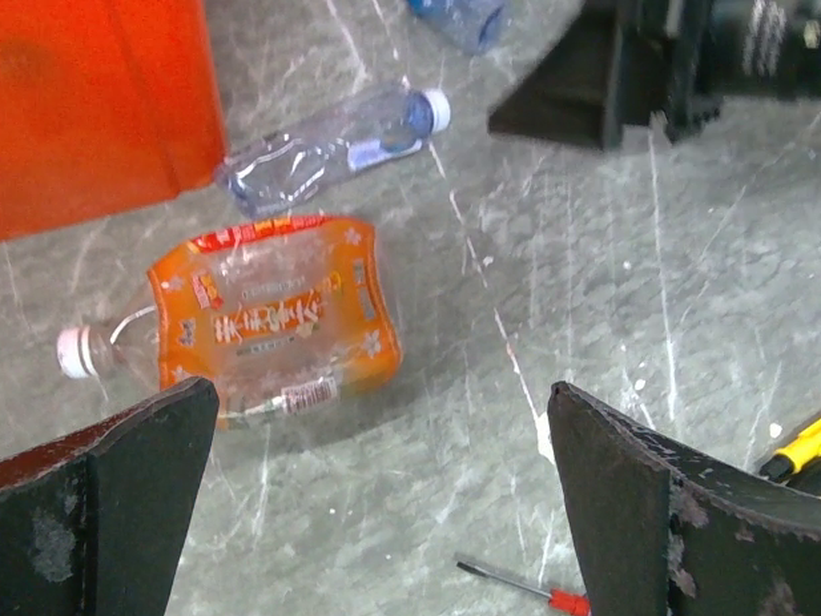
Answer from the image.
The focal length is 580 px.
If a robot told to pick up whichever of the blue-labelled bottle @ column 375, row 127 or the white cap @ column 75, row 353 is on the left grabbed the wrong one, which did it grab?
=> the blue-labelled bottle
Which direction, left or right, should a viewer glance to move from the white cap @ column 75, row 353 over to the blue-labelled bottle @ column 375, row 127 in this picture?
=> right
